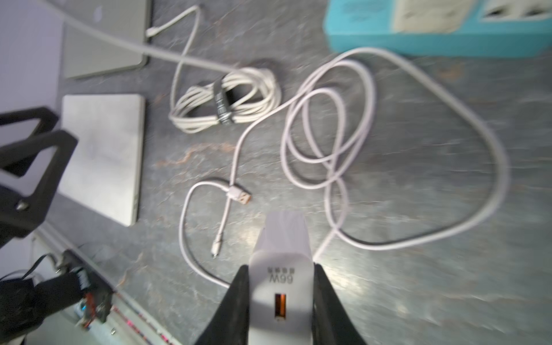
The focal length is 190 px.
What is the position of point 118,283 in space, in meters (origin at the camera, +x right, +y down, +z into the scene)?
(-0.297, 0.201, 0.363)

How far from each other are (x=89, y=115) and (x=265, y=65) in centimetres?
38.9

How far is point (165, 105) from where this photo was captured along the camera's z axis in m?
0.307

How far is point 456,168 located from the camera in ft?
0.520

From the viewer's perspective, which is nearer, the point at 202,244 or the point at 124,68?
the point at 202,244

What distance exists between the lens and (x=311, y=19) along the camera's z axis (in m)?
0.209

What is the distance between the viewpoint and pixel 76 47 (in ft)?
1.327

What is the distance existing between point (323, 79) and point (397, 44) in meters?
0.067

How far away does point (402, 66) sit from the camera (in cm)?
17.2

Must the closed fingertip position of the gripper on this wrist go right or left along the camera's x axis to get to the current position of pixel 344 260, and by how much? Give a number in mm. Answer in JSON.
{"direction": "right", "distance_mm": 68}

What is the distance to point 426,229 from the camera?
0.167 metres

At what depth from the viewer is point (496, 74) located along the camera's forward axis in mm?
148

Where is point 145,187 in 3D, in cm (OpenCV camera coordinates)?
(-22.0, 2.9, 32.8)

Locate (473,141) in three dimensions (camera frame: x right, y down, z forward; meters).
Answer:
(0.158, -0.021, 0.154)

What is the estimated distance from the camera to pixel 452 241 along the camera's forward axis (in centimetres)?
15.9

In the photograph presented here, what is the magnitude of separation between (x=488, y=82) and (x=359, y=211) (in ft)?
0.449

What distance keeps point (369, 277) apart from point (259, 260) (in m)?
0.154

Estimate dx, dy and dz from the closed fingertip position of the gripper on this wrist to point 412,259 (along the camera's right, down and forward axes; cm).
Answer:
(12.0, 2.4, 7.5)

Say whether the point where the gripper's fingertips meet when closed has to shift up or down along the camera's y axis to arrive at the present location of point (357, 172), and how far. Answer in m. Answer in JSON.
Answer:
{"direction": "up", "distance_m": 0.047}

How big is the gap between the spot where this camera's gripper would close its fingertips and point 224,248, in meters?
0.183

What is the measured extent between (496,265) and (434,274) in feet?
0.134

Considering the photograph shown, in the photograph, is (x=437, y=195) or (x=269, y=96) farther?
(x=269, y=96)

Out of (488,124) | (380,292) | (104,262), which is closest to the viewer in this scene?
(488,124)

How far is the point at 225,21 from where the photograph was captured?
25.7cm

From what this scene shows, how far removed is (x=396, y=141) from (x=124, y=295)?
491 millimetres

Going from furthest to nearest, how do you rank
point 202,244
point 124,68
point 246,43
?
point 124,68 → point 202,244 → point 246,43

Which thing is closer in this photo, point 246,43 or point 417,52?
point 417,52
